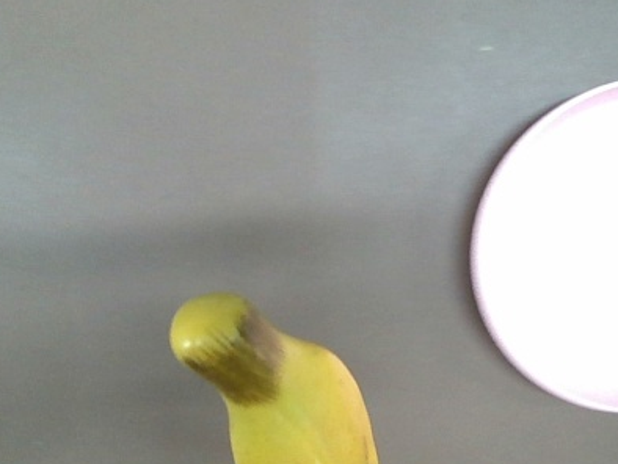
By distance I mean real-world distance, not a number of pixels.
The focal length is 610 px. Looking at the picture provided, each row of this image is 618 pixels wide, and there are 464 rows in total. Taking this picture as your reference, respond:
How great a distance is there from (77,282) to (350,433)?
30.7 centimetres

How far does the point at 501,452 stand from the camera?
38.6 cm

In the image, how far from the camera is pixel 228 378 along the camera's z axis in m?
0.128

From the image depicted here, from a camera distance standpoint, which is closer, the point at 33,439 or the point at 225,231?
the point at 225,231

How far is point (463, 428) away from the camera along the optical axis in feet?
1.270

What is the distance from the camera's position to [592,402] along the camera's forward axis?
0.351m

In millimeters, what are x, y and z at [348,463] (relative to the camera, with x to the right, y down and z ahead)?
(10, 56, 143)

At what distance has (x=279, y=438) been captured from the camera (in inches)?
5.42

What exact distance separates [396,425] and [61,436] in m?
0.232

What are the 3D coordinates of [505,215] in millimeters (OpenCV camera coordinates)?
(117, -9, 355)

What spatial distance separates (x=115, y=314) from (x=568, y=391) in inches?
11.61

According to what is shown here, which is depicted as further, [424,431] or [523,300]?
[424,431]

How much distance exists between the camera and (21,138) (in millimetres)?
401

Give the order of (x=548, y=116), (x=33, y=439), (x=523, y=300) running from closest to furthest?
(x=548, y=116) → (x=523, y=300) → (x=33, y=439)

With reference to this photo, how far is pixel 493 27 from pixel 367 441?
0.944ft

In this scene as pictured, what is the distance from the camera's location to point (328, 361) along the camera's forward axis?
0.151 m

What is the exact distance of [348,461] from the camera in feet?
0.468

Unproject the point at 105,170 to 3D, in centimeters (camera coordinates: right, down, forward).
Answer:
(-12.8, -3.8, 39.7)

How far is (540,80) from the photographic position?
1.186 ft

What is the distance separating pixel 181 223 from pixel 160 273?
36 mm

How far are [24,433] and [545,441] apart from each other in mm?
357

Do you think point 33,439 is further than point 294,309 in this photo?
Yes

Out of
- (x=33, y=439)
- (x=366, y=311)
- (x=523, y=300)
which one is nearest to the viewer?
(x=523, y=300)
